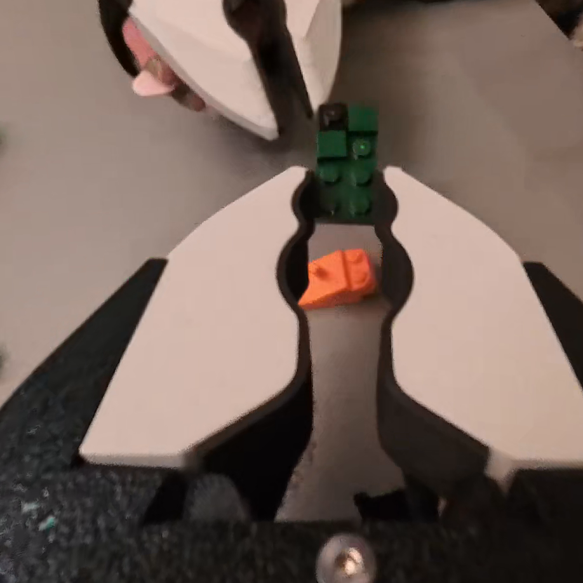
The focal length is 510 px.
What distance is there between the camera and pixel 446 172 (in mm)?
208

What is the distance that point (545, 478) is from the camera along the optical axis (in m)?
0.063

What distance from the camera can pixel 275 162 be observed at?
0.222 m

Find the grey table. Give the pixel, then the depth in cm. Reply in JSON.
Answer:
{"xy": [61, 103], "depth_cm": 25.7}

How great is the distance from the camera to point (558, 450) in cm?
6.5

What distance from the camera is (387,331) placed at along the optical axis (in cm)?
8.2

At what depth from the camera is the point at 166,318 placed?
8.6 cm

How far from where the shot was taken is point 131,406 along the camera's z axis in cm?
7.5

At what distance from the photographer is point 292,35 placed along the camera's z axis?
13.4 cm
